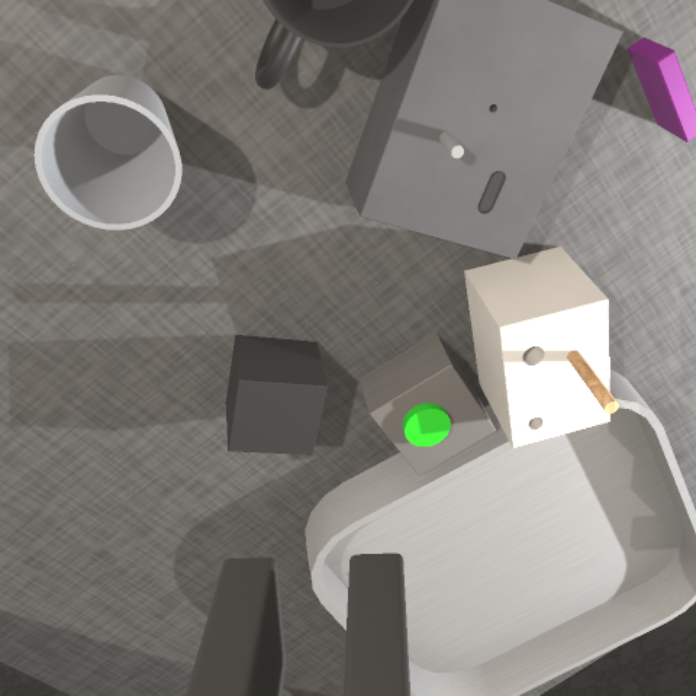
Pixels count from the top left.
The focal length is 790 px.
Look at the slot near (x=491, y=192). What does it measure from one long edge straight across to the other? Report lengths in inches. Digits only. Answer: 0.4
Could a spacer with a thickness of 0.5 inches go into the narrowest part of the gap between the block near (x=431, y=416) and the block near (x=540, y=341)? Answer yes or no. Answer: no
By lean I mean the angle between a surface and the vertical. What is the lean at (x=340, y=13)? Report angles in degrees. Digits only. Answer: 8
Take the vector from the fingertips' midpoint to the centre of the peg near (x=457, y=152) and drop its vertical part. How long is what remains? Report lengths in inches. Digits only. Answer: 4.5
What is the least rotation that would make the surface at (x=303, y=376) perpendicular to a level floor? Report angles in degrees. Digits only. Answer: 0
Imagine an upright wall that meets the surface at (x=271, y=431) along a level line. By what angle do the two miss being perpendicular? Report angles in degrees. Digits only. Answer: 0
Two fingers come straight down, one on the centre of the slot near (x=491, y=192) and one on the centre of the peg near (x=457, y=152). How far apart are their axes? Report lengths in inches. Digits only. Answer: 1.7
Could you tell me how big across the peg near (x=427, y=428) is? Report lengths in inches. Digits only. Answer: 1.3
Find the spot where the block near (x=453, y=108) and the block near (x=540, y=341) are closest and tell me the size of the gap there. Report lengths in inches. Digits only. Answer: 1.2
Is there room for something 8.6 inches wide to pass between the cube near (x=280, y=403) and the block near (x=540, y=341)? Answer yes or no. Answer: no
